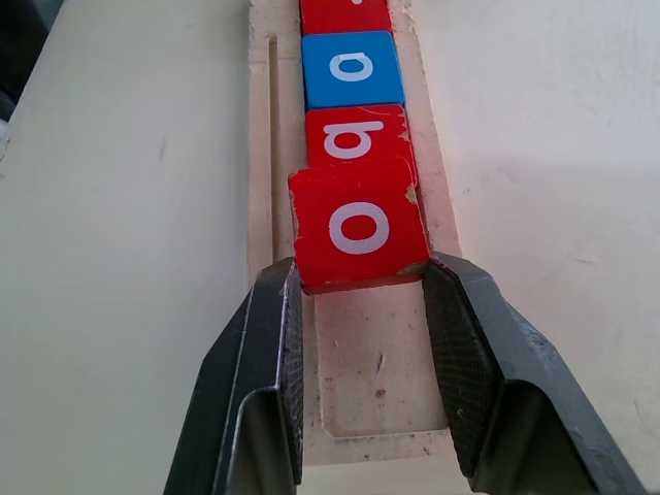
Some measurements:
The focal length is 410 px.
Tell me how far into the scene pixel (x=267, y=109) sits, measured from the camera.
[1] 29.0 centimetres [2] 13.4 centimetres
[2] 13.4 centimetres
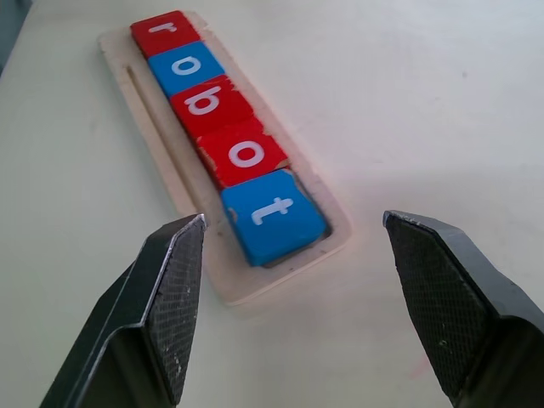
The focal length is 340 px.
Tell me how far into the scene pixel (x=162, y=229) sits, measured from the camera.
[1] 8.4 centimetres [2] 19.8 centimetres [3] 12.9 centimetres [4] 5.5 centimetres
[1] 8.4 centimetres
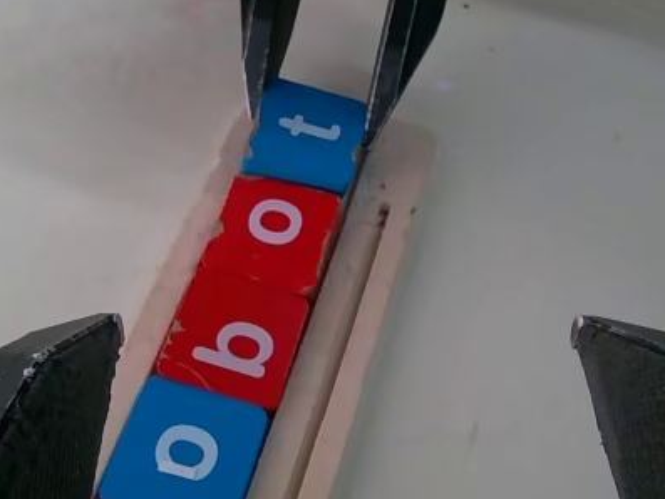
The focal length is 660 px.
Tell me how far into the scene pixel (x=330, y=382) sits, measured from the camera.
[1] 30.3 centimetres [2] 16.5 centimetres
[2] 16.5 centimetres
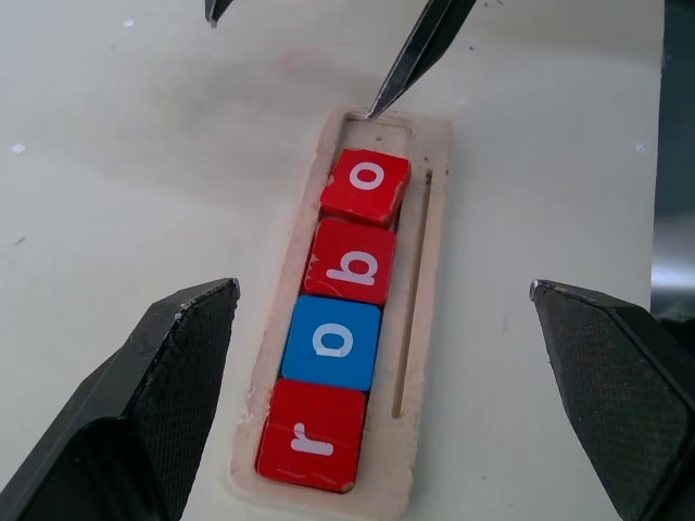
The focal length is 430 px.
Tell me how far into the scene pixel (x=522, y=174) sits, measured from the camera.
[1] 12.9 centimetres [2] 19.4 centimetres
[2] 19.4 centimetres
